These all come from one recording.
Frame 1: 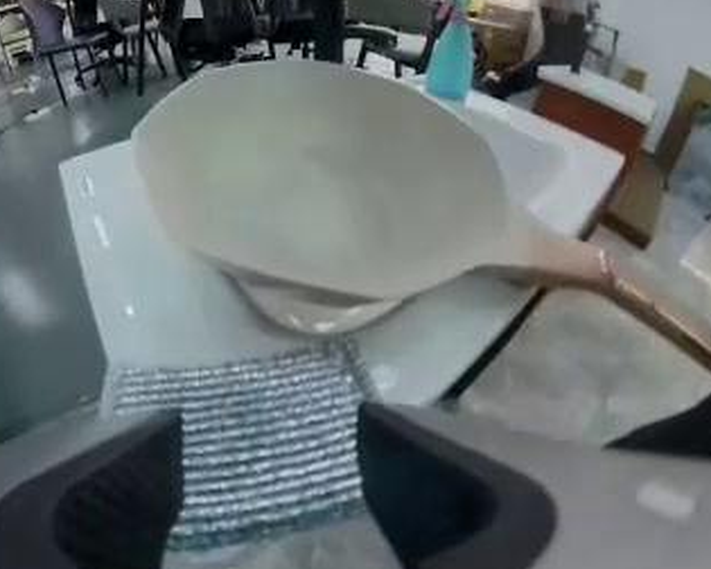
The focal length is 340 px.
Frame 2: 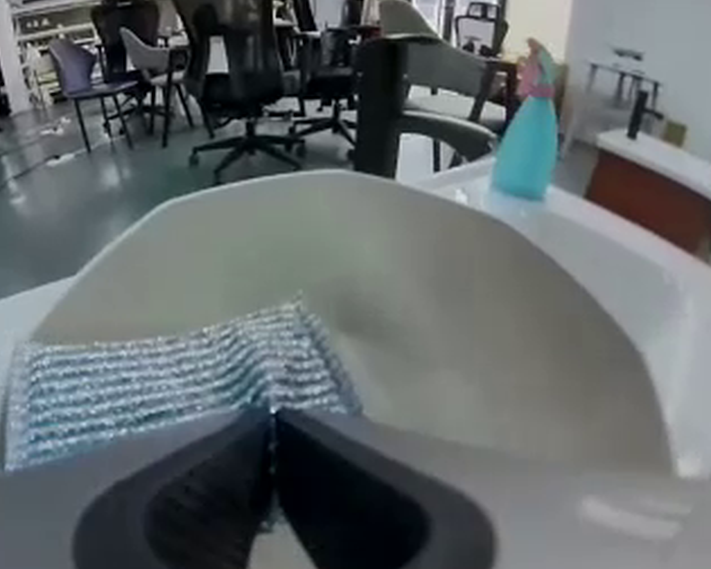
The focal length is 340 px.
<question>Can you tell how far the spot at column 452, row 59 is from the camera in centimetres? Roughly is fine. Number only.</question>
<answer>92</answer>
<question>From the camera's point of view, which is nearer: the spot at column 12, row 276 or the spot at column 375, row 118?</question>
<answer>spot at column 375, row 118</answer>
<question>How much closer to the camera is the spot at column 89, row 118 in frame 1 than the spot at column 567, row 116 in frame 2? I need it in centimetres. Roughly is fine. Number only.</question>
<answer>167</answer>
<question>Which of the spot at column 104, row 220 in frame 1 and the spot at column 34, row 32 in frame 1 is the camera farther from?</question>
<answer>spot at column 34, row 32 in frame 1</answer>
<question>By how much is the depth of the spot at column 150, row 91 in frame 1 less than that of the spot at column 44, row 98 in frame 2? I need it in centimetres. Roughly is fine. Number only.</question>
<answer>155</answer>
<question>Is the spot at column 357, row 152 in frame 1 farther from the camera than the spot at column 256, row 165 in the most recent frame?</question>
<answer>no</answer>
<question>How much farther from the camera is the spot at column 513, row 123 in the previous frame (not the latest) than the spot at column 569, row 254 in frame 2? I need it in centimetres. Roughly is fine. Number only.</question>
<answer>17</answer>
